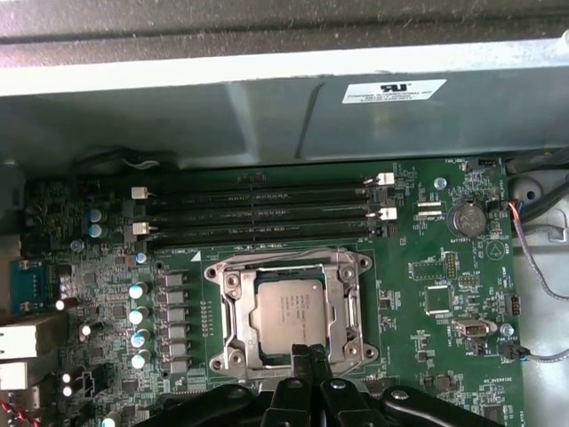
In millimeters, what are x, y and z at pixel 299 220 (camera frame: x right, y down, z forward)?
(9, 1, 213)

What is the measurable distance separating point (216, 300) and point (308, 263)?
61mm

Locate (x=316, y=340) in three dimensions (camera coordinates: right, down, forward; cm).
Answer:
(1.8, 7.3, 20.8)

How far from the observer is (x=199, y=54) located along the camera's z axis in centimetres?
7.0

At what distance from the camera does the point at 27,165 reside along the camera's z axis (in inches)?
6.98

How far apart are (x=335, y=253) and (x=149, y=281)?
0.115m

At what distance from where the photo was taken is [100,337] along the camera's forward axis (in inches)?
8.38

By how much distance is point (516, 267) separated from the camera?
0.771 ft

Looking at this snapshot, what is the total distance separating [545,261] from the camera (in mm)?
238

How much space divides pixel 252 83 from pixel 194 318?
175mm

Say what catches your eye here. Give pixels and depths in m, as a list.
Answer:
- thin silvery metal cpu cover (341,307): 0.210 m
- small flat square cpu (288,308): 0.208 m
- dark green circuit board (427,258): 0.220 m

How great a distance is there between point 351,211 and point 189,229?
0.100 m

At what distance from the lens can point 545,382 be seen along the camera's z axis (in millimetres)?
233

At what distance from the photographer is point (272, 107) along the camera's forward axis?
12.2 centimetres

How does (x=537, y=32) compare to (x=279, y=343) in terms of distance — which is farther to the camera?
(x=279, y=343)

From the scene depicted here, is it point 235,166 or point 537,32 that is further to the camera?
point 235,166

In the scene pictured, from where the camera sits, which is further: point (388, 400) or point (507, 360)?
point (507, 360)

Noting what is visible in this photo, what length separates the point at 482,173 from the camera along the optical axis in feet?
0.734
